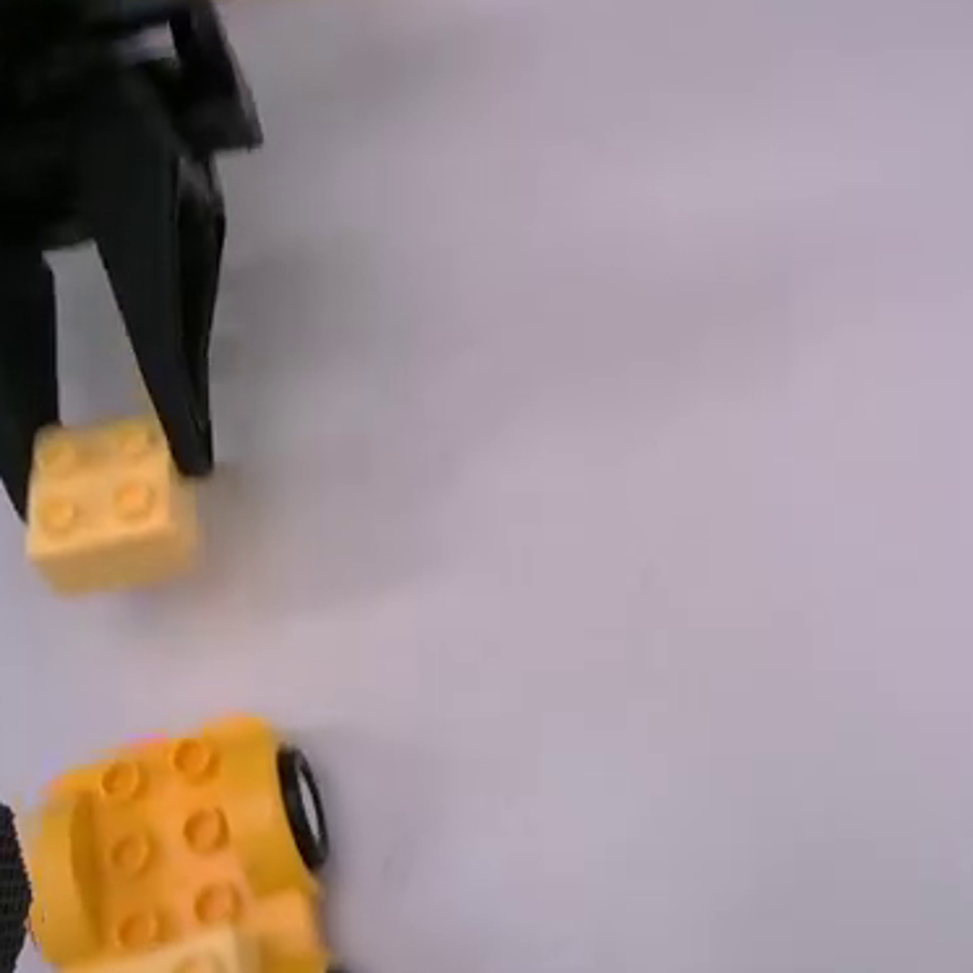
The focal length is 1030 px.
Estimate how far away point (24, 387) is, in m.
0.237
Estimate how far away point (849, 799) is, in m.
0.230
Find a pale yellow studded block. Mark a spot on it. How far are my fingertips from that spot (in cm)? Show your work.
Where the fingertips would meet: pixel (511, 849), depth ≈ 9.5 cm
Pale yellow studded block: pixel (110, 502), depth ≈ 22.4 cm
Forward = object depth − fingertip depth = 22.4 − 9.5 = 12.9 cm
Right of the fingertips ≈ -8.7 cm
Down from the fingertips ≈ -2.9 cm
Distance = √(forward² + right² + down²) = √(12.9² + (-8.7)² + (-2.9)²) = 15.8 cm
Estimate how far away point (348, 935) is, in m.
0.225
